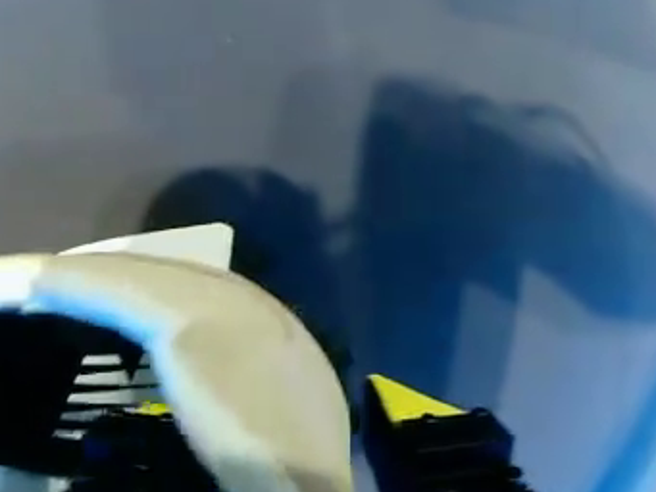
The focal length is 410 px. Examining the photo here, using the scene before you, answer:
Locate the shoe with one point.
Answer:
(41, 335)

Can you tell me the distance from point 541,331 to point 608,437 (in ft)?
0.52

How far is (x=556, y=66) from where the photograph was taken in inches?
8.71

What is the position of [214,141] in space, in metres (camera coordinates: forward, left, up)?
(0.152, 0.045, 0.042)

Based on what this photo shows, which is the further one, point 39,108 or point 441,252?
point 441,252

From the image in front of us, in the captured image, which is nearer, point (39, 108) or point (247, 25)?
point (39, 108)

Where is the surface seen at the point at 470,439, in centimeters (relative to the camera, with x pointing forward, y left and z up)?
(8.5, -3.4, -4.6)

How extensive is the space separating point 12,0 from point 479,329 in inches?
11.12

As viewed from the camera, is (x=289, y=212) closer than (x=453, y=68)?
Yes

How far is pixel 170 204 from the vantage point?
147 millimetres

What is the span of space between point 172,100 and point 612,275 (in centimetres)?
29.4

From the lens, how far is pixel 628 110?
0.25 metres

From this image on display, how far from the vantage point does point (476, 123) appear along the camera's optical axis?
195 mm

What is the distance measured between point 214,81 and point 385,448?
146mm

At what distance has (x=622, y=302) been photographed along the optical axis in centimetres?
24.4

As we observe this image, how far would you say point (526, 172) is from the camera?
20.6 centimetres

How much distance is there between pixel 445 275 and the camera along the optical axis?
188mm

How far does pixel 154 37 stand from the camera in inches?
5.62
